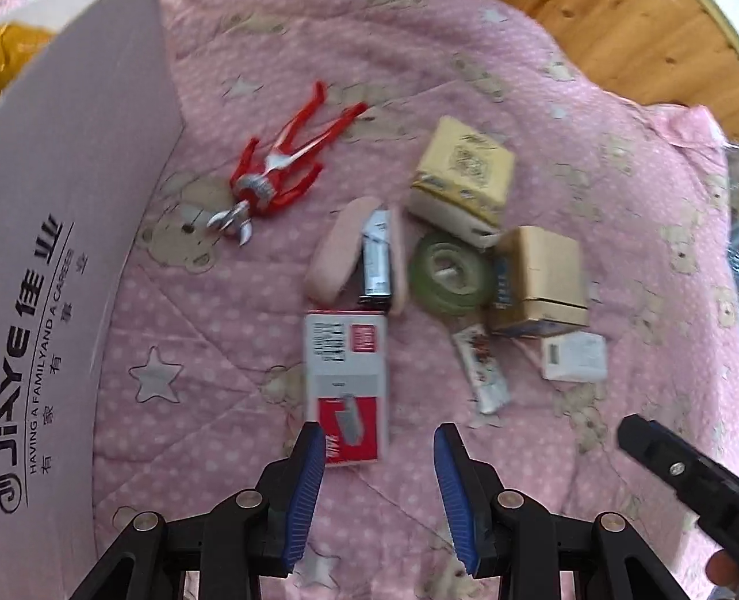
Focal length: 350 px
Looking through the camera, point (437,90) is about 22.8 cm away.
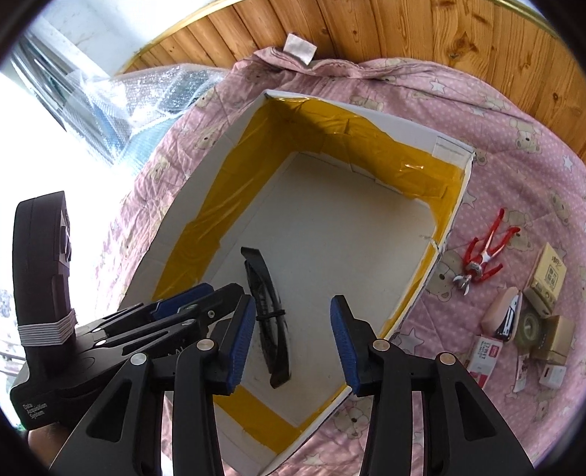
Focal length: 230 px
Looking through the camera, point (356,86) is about 31.2 cm away.
